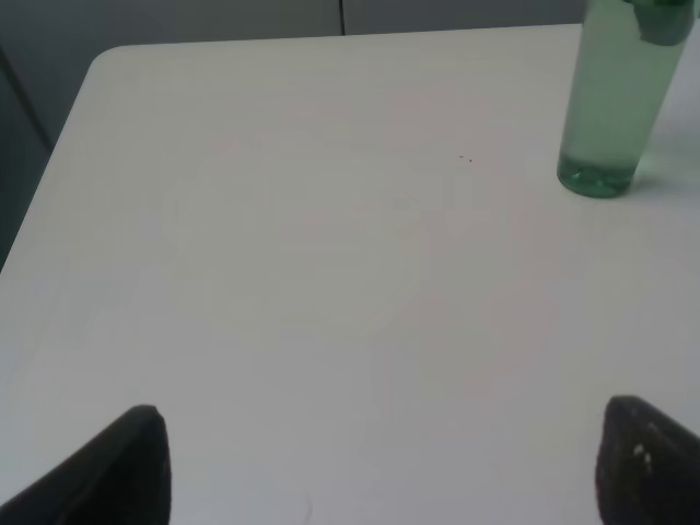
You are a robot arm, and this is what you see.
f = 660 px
From the lens, the spot at (x=132, y=34) is about 71.8 centimetres away.
From the lens, the spot at (x=331, y=117) is about 55.8 centimetres away.
From the lens, the spot at (x=451, y=191) is about 50.1 centimetres away.
